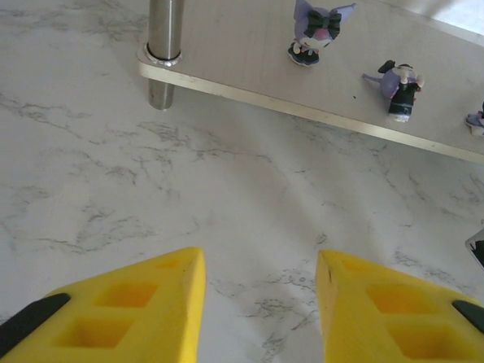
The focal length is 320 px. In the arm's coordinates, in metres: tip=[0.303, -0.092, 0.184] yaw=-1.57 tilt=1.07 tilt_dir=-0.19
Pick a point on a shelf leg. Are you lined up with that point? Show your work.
Shelf leg: at (165, 29)
Where the gripper would land, going straight down: (188, 314)
Offset right in the picture ≈ -0.052 m
Offset up in the picture ≈ 0.180 m
Picture right, in the arm's axes = (cos(yaw), sin(yaw)) = (cos(-1.57), sin(-1.57)) = (0.001, -1.000)
Picture up, in the arm's axes = (-sin(yaw), cos(yaw)) = (1.000, 0.001)
Move = offset right * picture right + offset up * picture up = -0.052 * (0.001, -1.000) + 0.180 * (1.000, 0.001) = (0.180, 0.052) m
Goal = tip + move = (0.303, -0.092) + (0.180, 0.052) = (0.483, -0.040) m
Distance to move = sqrt(0.180^2 + 0.052^2) = 0.187 m
Lined up (within 0.02 m)? 0.187 >= 0.02, so no
